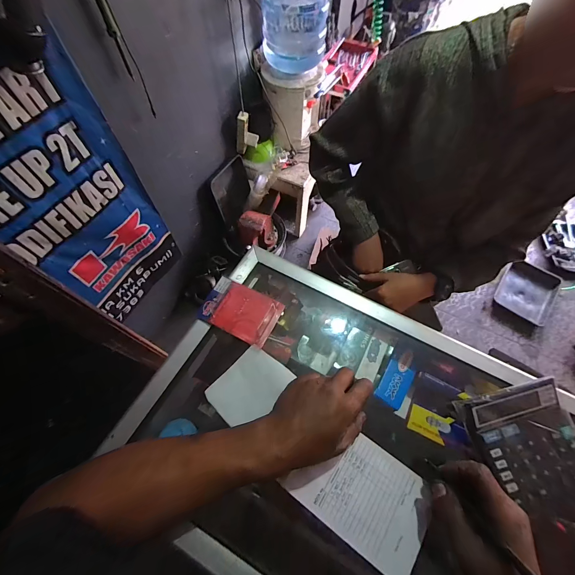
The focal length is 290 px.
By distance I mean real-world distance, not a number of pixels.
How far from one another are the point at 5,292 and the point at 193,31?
958 millimetres

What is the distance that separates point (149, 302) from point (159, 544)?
112.3 centimetres

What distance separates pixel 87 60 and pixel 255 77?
764 mm

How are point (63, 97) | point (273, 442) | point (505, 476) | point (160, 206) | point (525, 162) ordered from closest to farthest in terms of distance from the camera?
point (273, 442), point (505, 476), point (525, 162), point (63, 97), point (160, 206)

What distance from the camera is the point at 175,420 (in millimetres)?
491

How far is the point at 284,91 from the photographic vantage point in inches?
49.95

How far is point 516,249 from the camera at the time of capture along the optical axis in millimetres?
571

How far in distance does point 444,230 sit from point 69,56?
2.934ft

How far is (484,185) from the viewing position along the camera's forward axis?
1.592 feet

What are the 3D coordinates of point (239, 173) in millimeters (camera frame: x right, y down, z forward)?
(-245, -582, 1466)

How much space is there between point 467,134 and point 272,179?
41.17 inches

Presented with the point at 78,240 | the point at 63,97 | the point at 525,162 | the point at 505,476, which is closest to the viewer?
the point at 505,476

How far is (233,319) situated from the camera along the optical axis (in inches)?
16.96

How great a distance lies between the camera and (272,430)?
0.314m

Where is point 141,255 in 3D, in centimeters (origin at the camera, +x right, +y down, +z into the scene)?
(-57.6, -12.6, 113.5)

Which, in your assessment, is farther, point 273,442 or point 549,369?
point 549,369

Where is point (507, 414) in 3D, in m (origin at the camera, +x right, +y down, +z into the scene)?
(0.272, 0.157, 0.355)

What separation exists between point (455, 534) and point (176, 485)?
0.927 feet

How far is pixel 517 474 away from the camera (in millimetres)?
336

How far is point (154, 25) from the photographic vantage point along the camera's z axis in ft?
2.604

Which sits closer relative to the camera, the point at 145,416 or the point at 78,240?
the point at 145,416

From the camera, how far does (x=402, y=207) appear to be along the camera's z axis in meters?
0.565

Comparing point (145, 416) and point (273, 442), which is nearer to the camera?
point (273, 442)
